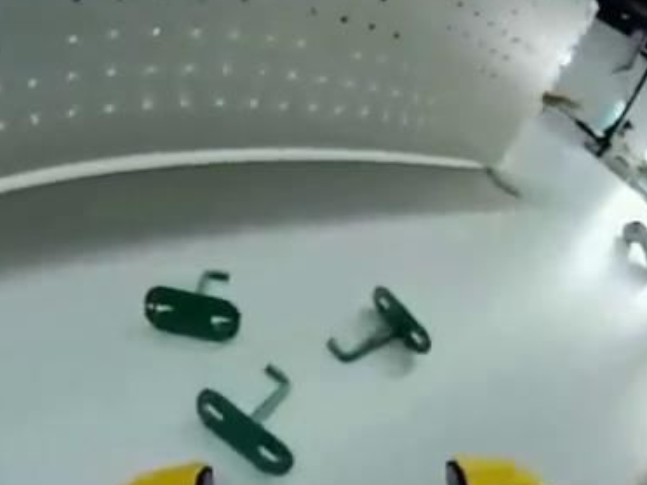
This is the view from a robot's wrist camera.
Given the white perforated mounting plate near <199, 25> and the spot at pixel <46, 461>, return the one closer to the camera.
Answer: the spot at pixel <46, 461>
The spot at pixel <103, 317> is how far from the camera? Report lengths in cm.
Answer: 15cm
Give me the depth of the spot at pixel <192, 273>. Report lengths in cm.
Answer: 19cm
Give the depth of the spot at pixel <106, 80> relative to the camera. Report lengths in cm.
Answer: 19cm
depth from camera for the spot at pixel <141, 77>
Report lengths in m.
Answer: 0.20m
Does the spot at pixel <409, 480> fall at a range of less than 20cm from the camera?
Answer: yes
